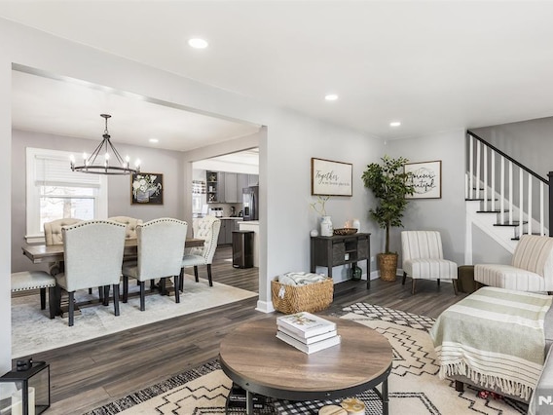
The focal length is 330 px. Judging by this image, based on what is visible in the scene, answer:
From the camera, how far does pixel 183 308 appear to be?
13.2ft

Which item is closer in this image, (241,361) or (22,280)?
(241,361)

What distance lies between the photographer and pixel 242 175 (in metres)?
10.7

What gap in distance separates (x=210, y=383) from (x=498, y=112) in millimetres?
4517

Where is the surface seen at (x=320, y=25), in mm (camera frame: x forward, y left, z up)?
(2226, -302, 1229)

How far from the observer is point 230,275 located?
5961 millimetres

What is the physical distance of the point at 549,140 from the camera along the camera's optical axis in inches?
200

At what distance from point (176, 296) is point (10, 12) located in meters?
3.21

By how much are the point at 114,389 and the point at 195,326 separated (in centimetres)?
118

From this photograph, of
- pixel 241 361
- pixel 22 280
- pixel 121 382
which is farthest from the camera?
pixel 22 280

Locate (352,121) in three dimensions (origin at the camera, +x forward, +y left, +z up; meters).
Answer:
(4.69, -1.10, 1.23)

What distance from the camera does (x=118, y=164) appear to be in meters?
6.37

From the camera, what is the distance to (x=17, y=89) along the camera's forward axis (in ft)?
11.8

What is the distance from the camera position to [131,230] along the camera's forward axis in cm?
544

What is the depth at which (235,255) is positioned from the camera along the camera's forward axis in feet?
21.8

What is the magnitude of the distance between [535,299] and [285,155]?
9.31 feet

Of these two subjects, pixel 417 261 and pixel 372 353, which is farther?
pixel 417 261

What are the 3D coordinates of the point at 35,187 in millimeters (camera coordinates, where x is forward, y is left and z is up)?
(5604, 3994, 331)

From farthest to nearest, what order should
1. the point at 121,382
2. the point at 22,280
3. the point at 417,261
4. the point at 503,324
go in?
1. the point at 417,261
2. the point at 22,280
3. the point at 121,382
4. the point at 503,324

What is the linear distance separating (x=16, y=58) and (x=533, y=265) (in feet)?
17.1

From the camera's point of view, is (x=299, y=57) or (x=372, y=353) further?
(x=299, y=57)

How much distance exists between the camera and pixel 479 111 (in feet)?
13.6

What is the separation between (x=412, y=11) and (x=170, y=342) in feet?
10.5
